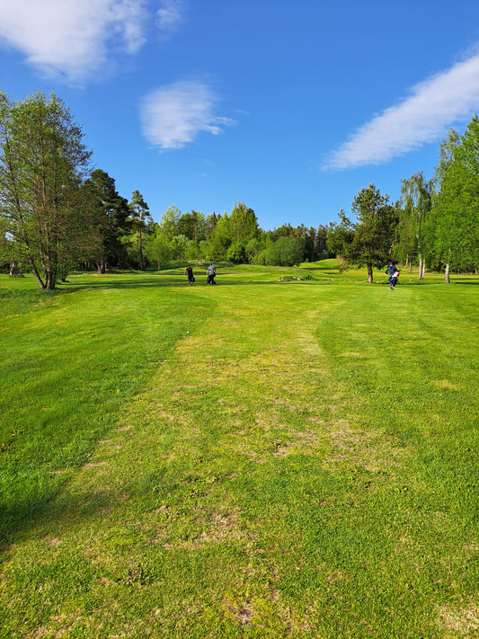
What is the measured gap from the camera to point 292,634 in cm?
277

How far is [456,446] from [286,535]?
3094 millimetres

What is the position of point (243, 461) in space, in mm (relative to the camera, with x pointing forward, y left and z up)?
(5016, -51, -2025)

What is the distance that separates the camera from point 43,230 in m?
27.9

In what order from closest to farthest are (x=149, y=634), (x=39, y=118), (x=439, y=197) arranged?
(x=149, y=634), (x=39, y=118), (x=439, y=197)

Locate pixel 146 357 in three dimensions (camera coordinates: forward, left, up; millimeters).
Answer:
(10320, 2716, -1107)

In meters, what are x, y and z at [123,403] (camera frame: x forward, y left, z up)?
(7.27, 2.40, -1.75)

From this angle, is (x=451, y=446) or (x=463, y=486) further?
(x=451, y=446)

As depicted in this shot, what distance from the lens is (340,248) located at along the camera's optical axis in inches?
1898

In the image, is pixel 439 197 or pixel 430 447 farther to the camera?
pixel 439 197

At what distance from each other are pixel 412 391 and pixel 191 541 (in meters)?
5.46

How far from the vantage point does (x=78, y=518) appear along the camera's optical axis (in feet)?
13.5

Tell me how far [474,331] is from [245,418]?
10251mm

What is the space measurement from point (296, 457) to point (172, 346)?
23.3ft

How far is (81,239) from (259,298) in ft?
57.4

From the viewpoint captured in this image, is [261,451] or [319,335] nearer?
[261,451]

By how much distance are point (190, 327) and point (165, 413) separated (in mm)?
7557

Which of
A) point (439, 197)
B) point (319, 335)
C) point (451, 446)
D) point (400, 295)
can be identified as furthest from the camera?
point (439, 197)

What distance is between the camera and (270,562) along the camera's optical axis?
11.1 ft

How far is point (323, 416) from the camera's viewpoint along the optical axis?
6371 mm

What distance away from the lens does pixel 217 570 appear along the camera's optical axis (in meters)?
3.33

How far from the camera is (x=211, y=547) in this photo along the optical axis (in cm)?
358

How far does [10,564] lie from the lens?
351 cm
